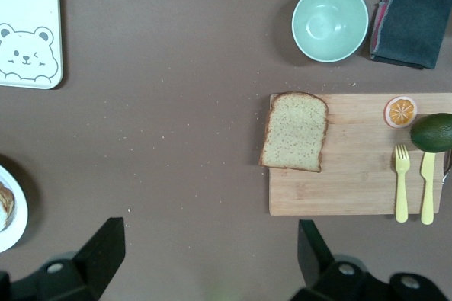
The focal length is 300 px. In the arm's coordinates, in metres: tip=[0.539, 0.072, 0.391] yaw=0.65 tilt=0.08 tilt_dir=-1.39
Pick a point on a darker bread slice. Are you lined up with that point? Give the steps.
Darker bread slice: at (296, 125)
Where the gripper would land: (233, 111)
Offset right in the image: about 0.112 m
Offset up in the image: about -0.021 m
Image right, in the arm's axes = (cos(yaw), sin(yaw)) = (cos(0.65), sin(0.65)) = (0.796, 0.605)
Image up, in the arm's axes = (-sin(yaw), cos(yaw)) = (-0.605, 0.796)
Move = offset right * image right + offset up * image up = 0.112 * (0.796, 0.605) + (-0.021) * (-0.605, 0.796) = (0.102, 0.051) m
Target = tip + move = (0.539, 0.072) + (0.102, 0.051) = (0.641, 0.123) m
Distance to move = sqrt(0.102^2 + 0.051^2) = 0.114 m
Lined up (within 0.02 m)? 0.114 >= 0.02, so no
